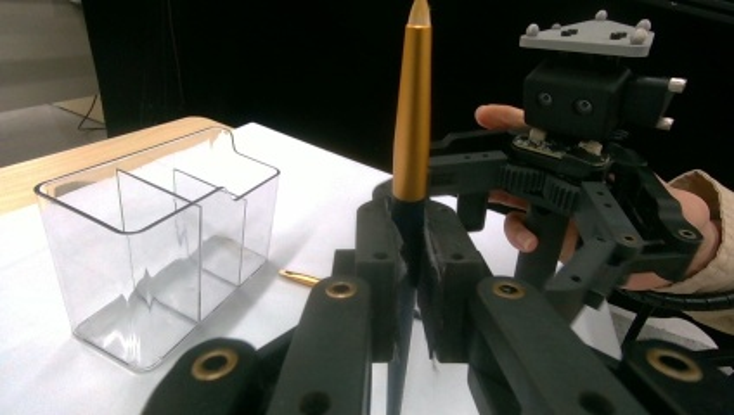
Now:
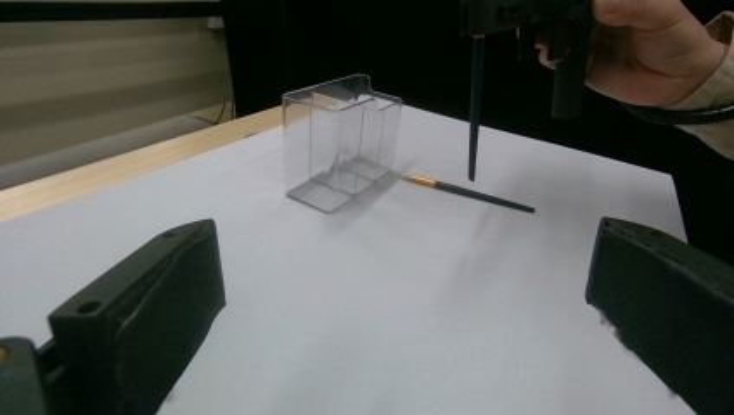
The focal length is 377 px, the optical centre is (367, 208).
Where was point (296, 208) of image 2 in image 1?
[86, 362]
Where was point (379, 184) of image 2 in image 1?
[245, 290]
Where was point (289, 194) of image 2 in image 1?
[78, 332]
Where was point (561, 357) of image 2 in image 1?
out of view
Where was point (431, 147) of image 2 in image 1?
[329, 213]
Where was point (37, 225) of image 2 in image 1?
out of view
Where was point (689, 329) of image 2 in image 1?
on the gripper
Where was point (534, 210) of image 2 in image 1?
hidden
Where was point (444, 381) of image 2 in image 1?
out of view
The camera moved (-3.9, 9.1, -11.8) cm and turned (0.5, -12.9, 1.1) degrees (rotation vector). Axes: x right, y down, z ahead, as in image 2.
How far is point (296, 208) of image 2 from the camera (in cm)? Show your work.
In image 1: (86, 362)
Lens distortion: small
With the camera's turn undone = (86, 362) rotated by (-0.5, 12.9, -1.1) degrees = (203, 351)
Shift in y = 351 − 208 = 143 px
Pixels from centre = 351 − 208 = 143 px
Depth = (focal length × move down − pixels from centre × move ahead) / shift = (377 × 9.1 − 143 × (-11.8)) / 143 = (3430.7 − (-1687.4)) / 143 = 5118.1 / 143 = 35.8 cm
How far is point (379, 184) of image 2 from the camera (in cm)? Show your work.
In image 1: (245, 290)
Lens distortion: small
With the camera's turn undone = (245, 290) rotated by (-0.5, 12.9, -1.1) degrees = (335, 291)
Shift in y = 291 − 184 = 107 px
Pixels from centre = 291 − 208 = 83 px
Depth = (focal length × move down − pixels from centre × move ahead) / shift = (377 × 9.1 − 83 × (-11.8)) / 107 = (3430.7 − (-979.4)) / 107 = 4410.1 / 107 = 41.2 cm
